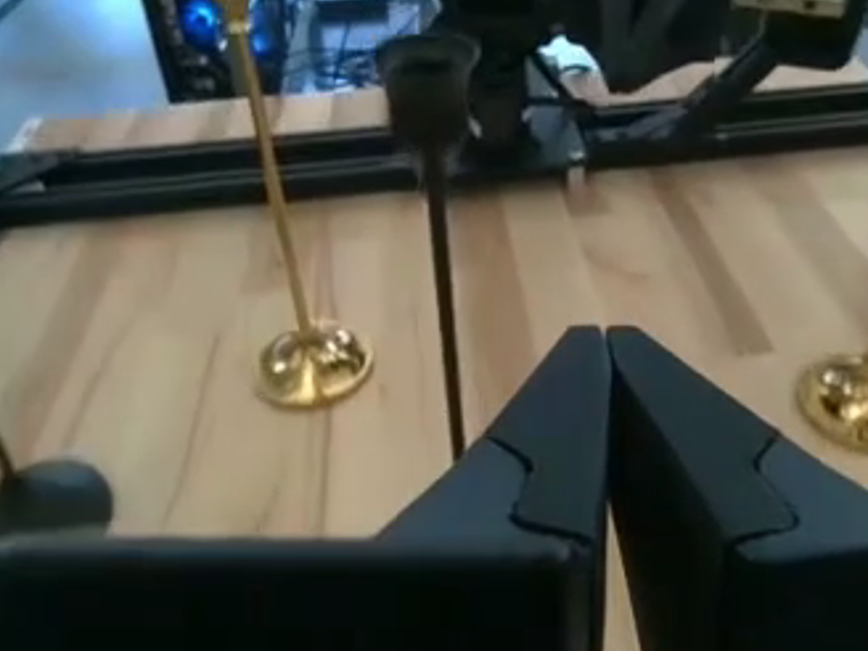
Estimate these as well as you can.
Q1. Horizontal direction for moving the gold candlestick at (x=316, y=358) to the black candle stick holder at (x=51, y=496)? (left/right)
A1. left

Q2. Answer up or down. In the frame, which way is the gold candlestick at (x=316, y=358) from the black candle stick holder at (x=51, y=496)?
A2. up

